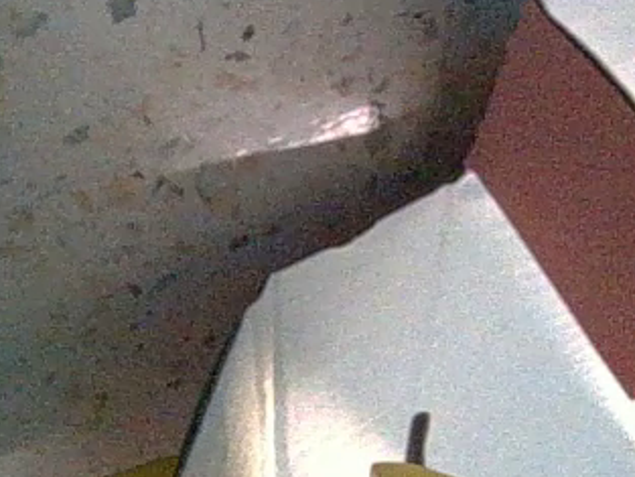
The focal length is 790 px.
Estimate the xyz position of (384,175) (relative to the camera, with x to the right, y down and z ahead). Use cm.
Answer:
(0.9, -0.8, 10.5)

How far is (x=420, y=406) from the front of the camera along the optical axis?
0.457ft

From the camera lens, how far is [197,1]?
0.077 m

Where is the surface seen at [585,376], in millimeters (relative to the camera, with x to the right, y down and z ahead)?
(56, 29, 171)

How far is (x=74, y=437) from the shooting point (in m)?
0.098

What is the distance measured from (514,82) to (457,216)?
24mm

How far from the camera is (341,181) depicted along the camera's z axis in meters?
0.101

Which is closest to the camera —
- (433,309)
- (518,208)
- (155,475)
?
(155,475)

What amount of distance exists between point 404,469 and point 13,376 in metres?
0.045

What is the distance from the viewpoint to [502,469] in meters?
0.170

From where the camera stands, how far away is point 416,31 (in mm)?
95

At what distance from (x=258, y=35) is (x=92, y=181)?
0.077ft

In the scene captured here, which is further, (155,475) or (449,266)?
(449,266)

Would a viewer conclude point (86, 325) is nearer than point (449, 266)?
Yes

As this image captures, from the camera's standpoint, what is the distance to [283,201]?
0.097 meters

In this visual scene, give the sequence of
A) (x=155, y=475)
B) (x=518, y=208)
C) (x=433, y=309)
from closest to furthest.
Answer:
(x=155, y=475) < (x=518, y=208) < (x=433, y=309)

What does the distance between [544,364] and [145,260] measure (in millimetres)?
96

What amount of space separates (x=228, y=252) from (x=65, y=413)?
0.028m

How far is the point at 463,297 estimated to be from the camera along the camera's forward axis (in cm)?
12.9

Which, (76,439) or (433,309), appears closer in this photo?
(76,439)

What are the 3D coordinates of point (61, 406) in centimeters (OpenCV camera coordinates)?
(-3.1, 2.0, 9.4)

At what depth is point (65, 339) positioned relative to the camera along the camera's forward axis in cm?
8.9

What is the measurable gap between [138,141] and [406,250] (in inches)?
1.87
